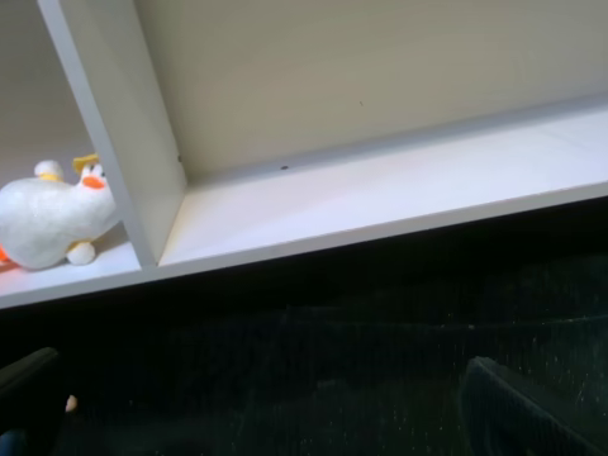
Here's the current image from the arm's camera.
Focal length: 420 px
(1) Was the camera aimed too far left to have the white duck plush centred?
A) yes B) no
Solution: B)
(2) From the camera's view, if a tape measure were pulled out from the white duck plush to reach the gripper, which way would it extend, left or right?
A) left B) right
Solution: B)
